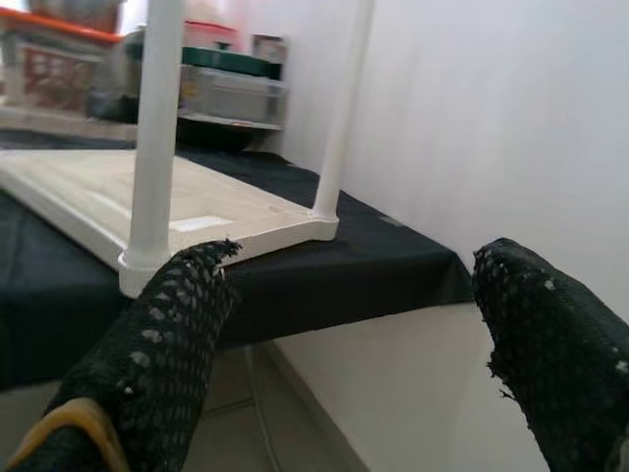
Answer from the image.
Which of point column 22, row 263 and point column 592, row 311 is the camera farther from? Point column 22, row 263.
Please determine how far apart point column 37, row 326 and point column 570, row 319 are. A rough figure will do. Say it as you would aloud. Eighteen inches.
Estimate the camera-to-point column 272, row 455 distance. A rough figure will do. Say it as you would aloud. Forty inches.
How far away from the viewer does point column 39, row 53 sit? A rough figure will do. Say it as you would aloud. Forty-eight inches.
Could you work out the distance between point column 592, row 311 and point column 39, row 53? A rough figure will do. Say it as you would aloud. Sixty-one inches.
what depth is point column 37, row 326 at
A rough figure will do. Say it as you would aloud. Fifteen inches.
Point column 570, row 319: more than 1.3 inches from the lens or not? Yes.
